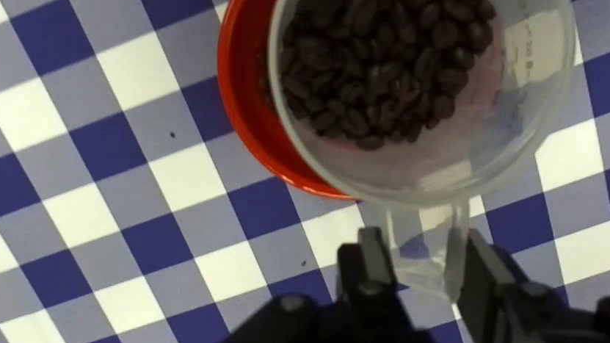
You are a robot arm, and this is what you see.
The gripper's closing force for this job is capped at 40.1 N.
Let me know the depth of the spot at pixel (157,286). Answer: about 0.420 meters
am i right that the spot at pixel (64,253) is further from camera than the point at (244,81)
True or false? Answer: true
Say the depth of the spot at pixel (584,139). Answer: about 0.377 meters
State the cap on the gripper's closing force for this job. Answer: 40.1 N
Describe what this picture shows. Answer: A black gripper holds a clear plastic cup of dark coffee beans over a red-orange container on a blue and white checkered cloth.
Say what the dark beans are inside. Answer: The dark beans are in a clear plastic cup with a handle.
